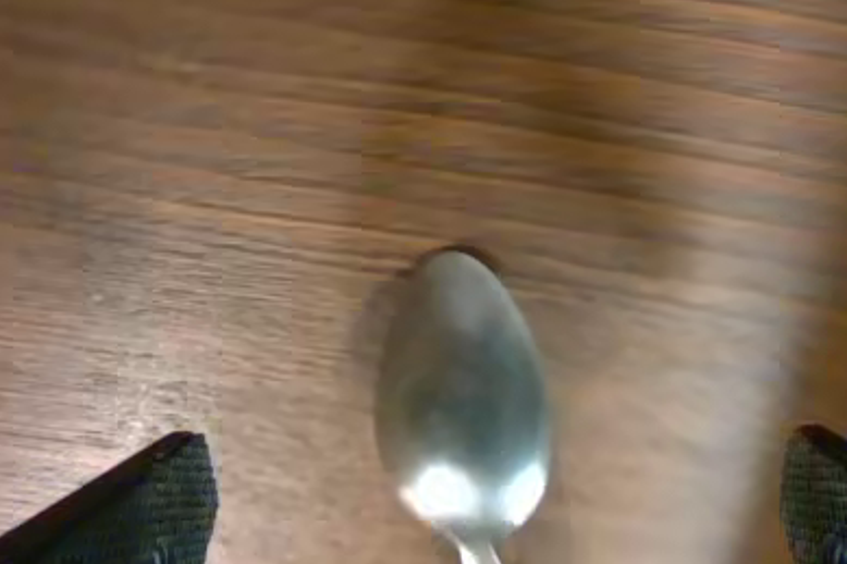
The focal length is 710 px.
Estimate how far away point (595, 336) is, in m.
0.117
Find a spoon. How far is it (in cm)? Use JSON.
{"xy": [460, 397], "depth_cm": 10.9}
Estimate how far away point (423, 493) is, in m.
0.112
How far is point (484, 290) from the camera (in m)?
0.112
